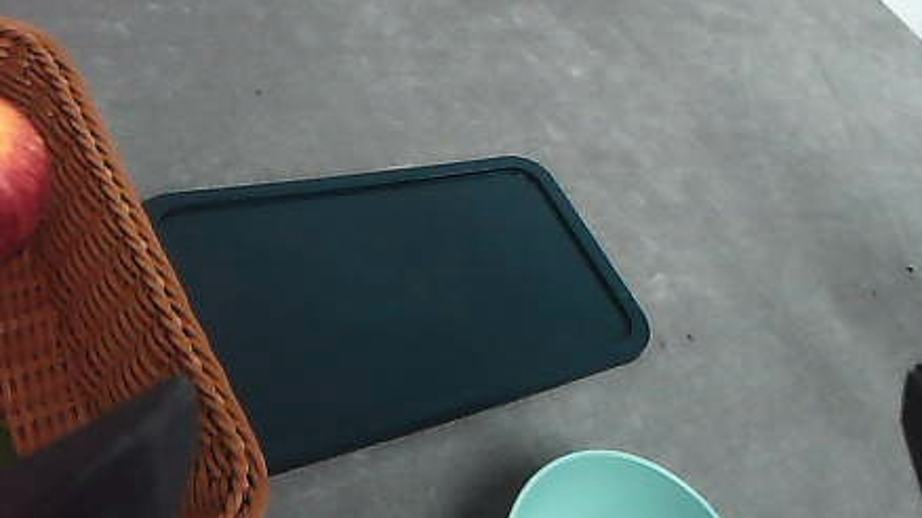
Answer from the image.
**Question:** Could you tell me how far to the left or right the wicker basket at <87, 323> is from the fingers? No need to be exact.
**Answer:** left: 0.20 m

